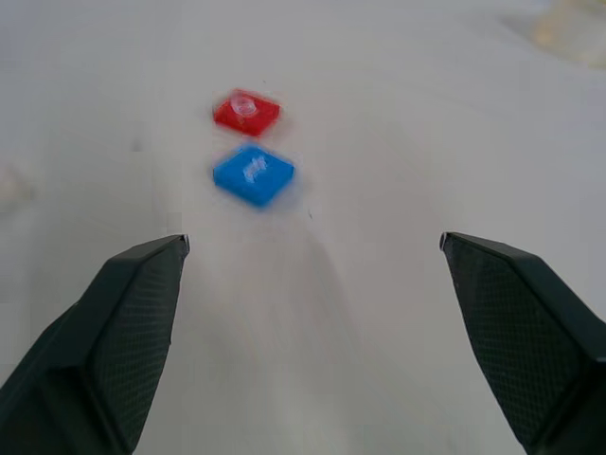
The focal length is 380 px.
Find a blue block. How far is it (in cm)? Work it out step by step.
Location: (253, 174)
Edges: (227, 159), (281, 189)
Apparent size = √((281 − 227)² + (189 − 159)²) = 62 px
Real size ≈ 3.4 cm
Distance = focal length × real size ÷ apparent size = 380 × 3.4 ÷ 62 = 20.8 cm
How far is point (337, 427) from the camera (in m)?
0.128
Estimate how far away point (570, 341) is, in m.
0.058
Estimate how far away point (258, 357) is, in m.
0.141
